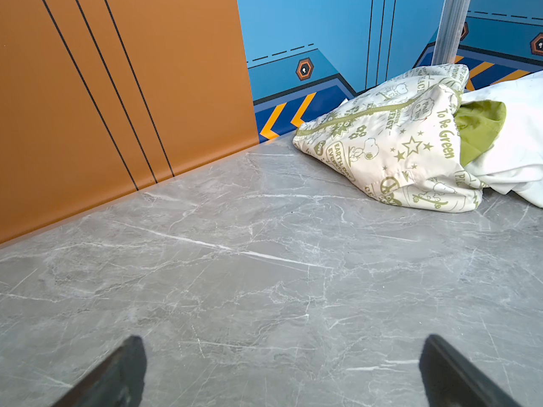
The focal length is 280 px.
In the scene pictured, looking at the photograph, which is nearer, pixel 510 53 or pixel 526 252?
pixel 526 252

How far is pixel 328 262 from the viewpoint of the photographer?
38.3 cm

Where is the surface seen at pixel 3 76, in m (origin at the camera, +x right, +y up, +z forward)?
(-0.375, 0.168, 0.415)

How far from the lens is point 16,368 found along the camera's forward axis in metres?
0.341

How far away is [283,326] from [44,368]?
0.266m

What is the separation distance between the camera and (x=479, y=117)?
373 millimetres

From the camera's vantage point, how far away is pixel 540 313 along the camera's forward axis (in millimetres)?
300

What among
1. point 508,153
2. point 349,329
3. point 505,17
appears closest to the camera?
point 349,329

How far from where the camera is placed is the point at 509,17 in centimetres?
61.9

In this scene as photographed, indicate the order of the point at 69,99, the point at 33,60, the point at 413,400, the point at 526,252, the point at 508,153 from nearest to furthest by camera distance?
1. the point at 413,400
2. the point at 526,252
3. the point at 508,153
4. the point at 33,60
5. the point at 69,99

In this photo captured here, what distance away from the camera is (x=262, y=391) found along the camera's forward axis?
289 mm

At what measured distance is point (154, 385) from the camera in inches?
12.12

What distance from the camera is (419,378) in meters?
0.276

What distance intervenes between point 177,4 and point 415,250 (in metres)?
0.508

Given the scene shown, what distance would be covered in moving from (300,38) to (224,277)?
47.5 centimetres

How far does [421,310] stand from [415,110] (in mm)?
272

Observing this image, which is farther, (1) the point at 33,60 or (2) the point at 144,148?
(2) the point at 144,148

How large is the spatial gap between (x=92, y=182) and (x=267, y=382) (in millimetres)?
458

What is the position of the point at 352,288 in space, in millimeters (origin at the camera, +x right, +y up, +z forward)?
(102, -98, 352)

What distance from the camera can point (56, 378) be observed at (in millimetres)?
328

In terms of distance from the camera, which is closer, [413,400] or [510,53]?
[413,400]

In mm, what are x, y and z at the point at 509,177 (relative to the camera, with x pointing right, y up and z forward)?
(342, 35, 386)

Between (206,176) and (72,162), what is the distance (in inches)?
8.76
